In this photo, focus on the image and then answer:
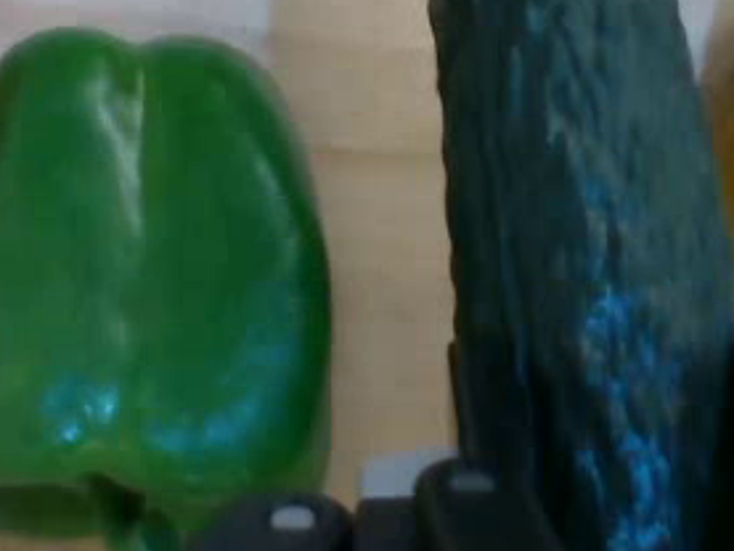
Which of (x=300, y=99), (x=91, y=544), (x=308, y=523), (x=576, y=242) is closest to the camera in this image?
(x=308, y=523)

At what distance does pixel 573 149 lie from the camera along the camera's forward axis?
0.17 meters

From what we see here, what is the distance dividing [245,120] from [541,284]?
0.10 metres

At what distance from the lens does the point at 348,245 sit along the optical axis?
310 millimetres

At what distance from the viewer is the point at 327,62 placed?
0.32m

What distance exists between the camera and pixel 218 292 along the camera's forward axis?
0.805ft

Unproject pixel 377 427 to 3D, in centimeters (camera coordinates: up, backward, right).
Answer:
(-2.8, -30.0, 0.2)

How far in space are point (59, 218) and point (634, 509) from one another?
113mm

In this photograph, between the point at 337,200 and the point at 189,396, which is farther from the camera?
the point at 337,200

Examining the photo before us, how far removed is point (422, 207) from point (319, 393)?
0.07 metres

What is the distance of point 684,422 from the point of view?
17.0 centimetres

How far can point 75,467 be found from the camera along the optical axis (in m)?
0.24

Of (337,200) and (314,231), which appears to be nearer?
(314,231)

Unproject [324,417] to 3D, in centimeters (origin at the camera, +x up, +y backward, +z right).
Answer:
(-2.2, -25.4, -0.7)

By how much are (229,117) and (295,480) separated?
0.06 m

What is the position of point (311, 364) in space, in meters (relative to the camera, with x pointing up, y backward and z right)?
(-0.014, -0.249, -0.009)

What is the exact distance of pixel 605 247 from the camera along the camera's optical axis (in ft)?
0.56

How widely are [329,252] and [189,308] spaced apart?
69 mm

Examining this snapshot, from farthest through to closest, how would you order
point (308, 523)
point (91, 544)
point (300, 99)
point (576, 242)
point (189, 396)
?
point (300, 99)
point (91, 544)
point (189, 396)
point (576, 242)
point (308, 523)

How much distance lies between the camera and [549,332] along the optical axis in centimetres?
17.0

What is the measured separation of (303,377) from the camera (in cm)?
24.8

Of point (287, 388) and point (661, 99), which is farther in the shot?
point (287, 388)

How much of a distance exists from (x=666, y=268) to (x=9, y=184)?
0.11 m
